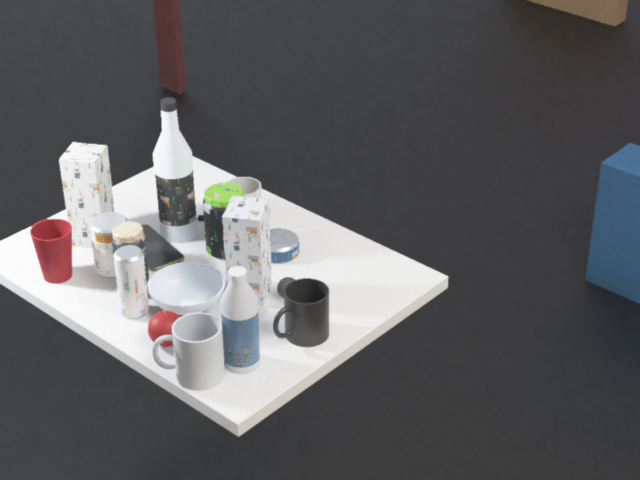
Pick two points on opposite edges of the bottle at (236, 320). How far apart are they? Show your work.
True span ≈ 6.3 cm
Edge pixels: (221, 321), (258, 319)
Apparent span = √((258 - 221)² + (321 - 319)²) = 37 px
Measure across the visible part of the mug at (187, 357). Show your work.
True span ≈ 12.6 cm
Edge pixels: (185, 315), (190, 389)
Apparent span = √((190 - 185)² + (389 - 315)²) = 74 px
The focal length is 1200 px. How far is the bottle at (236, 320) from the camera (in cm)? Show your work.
Depth = focal length · true span / apparent span = 1200 · 6.3 / 37 = 204.3 cm
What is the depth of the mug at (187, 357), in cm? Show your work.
Depth = focal length · true span / apparent span = 1200 · 12.6 / 74 = 204.3 cm
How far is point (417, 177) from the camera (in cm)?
406.7
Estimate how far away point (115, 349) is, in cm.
216.2
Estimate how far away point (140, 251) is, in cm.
217.2
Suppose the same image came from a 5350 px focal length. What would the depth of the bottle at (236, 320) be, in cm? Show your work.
Depth = focal length · true span / apparent span = 5350 · 6.3 / 37 = 910.9 cm
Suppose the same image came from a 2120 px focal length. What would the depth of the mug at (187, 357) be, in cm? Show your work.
Depth = focal length · true span / apparent span = 2120 · 12.6 / 74 = 361.0 cm
